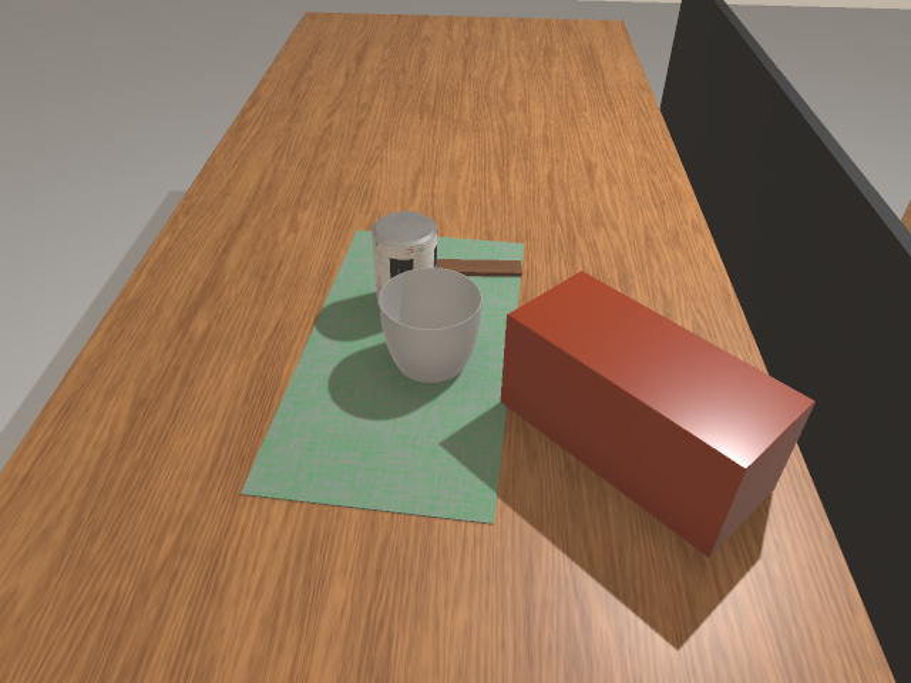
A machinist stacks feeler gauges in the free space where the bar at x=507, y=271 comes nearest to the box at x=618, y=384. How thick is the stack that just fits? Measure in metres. 0.160
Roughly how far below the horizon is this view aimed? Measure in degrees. 41
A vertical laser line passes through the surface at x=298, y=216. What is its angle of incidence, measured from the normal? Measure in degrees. 0
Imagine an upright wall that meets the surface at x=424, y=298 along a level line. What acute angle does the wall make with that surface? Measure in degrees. 7
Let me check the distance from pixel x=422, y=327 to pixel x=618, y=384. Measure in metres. 0.290
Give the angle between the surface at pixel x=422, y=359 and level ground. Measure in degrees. 82
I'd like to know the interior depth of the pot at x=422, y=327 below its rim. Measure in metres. 0.084
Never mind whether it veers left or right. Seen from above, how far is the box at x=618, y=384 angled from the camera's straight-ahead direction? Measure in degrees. 43
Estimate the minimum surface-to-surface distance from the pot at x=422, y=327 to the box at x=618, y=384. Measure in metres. 0.047
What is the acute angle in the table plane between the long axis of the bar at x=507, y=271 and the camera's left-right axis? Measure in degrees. 1
